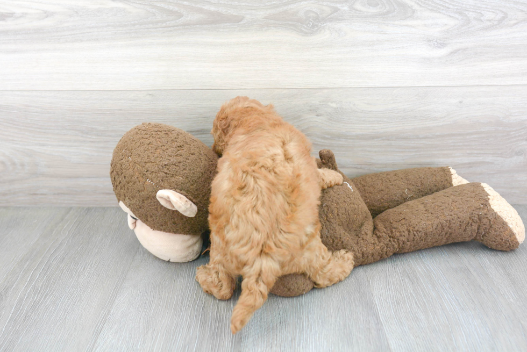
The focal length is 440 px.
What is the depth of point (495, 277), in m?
0.696
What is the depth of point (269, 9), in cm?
74.8
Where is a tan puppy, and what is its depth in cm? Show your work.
Position in the image: (265, 209)
Edges: (247, 321), (260, 103)
Span in the image = √((260 − 247)² + (321 − 103)²) = 218 px
Actual span ≈ 30.1 cm
Distance = focal length × actual span / span in the image = 440 × 30.1 / 218 = 60.8 cm
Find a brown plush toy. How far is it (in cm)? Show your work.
Position in the image: (346, 210)
Edges: (113, 185), (523, 227)
Span in the image = √((523 − 113)² + (227 − 185)²) = 412 px
Actual span ≈ 66.9 cm
Distance = focal length × actual span / span in the image = 440 × 66.9 / 412 = 71.4 cm
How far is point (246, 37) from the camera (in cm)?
76.3
